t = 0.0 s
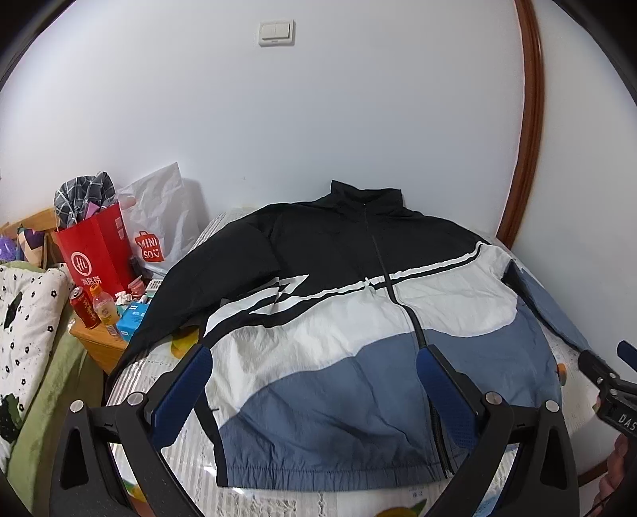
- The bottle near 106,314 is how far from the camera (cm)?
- 40.4 centimetres
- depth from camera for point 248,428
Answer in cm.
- 18.9 centimetres
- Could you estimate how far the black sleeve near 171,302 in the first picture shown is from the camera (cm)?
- 34.0 centimetres
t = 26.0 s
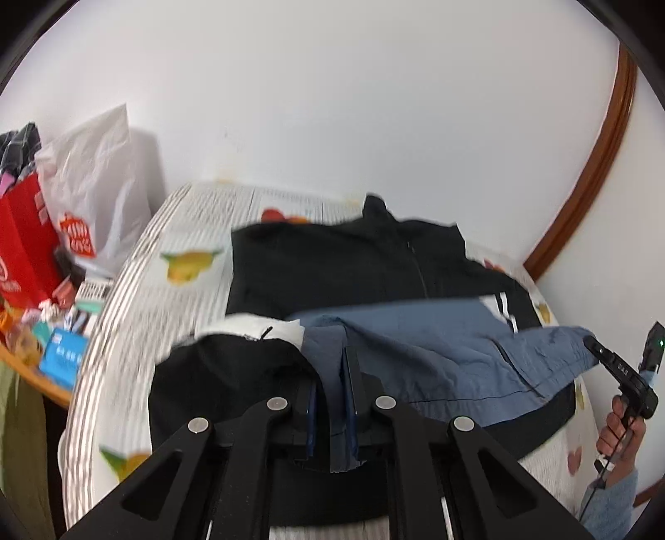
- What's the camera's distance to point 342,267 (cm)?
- 32.1 centimetres
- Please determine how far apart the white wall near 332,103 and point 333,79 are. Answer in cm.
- 4.4 centimetres
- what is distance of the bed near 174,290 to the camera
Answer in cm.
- 23.5 centimetres
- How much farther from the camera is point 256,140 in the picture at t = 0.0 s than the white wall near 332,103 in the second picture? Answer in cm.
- 22.4 centimetres
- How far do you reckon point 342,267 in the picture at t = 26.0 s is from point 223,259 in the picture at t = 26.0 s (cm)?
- 14.6 centimetres
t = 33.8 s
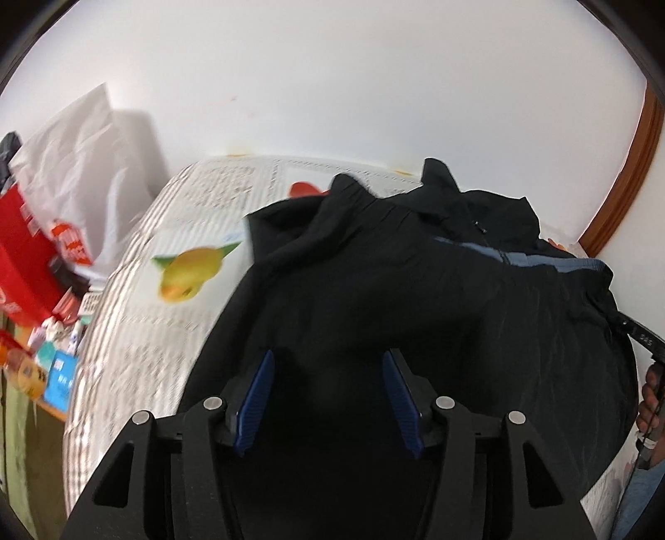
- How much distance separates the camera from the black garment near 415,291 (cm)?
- 16.6 centimetres
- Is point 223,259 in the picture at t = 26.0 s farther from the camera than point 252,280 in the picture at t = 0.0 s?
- Nope
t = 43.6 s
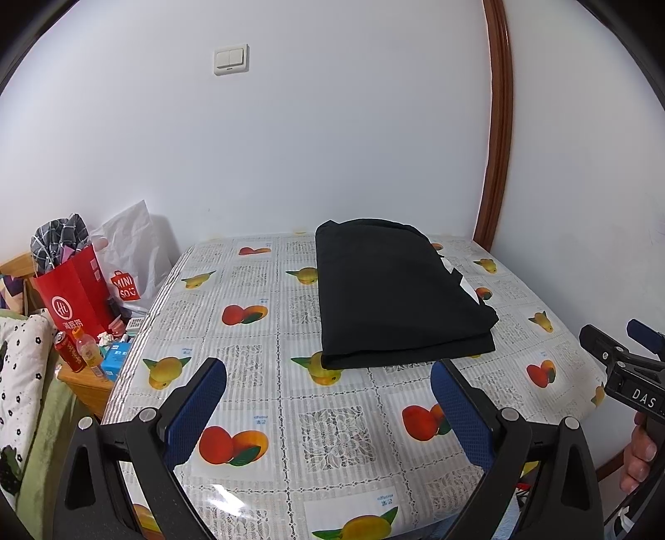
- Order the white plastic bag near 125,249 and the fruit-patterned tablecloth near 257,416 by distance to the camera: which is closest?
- The fruit-patterned tablecloth
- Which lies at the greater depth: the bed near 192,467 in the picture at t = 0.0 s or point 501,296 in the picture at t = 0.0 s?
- Point 501,296 in the picture at t = 0.0 s
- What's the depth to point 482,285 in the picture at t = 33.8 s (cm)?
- 18.8 centimetres
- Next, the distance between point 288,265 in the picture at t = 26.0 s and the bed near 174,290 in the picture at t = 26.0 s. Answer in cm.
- 13.1 centimetres
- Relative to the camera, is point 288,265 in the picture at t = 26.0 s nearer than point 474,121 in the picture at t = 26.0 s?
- Yep
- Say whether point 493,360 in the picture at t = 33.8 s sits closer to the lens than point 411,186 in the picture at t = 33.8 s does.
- Yep
